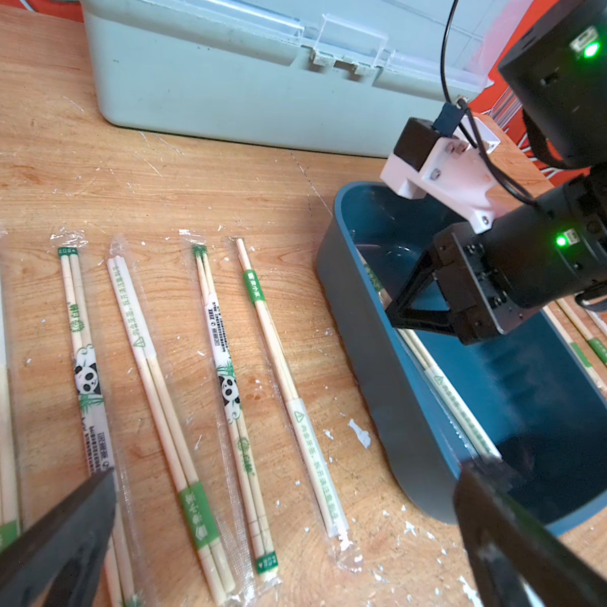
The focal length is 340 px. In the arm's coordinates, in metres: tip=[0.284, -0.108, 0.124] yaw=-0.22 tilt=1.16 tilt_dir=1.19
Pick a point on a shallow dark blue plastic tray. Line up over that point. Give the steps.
Shallow dark blue plastic tray: at (541, 409)
Spot straight below the gripper: (214, 527)
Gap right in the picture ≈ 0.249 m
Gap up in the picture ≈ 0.078 m
Picture right, in the arm's axes = (cos(yaw), sin(yaw)) = (cos(-0.22), sin(-0.22)) = (0.976, -0.218)
Picture up, in the arm's axes = (-sin(yaw), cos(yaw)) = (0.218, 0.976)
Move = gap right × picture right + gap up × picture up = 0.249 × (0.976, -0.218) + 0.078 × (0.218, 0.976) = (0.260, 0.022) m
Goal = tip + move = (0.284, -0.108) + (0.260, 0.022) = (0.544, -0.086) m
Length of the move = √(0.260² + 0.022²) = 0.261 m
Lined up before the move (within 0.02 m)? 0.261 ≥ 0.02, so no
